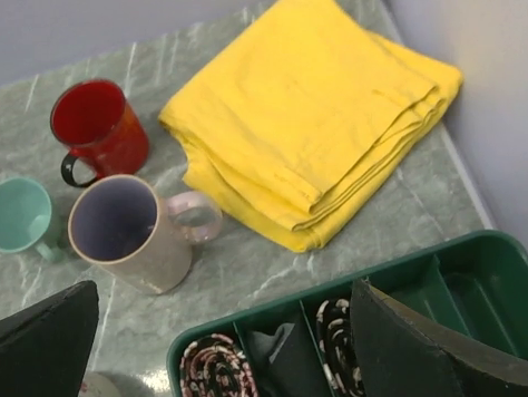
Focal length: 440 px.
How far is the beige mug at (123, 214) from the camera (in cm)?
44.4
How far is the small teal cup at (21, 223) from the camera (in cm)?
49.3
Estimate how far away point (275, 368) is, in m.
0.374
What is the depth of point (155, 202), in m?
0.396
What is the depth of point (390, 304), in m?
0.116
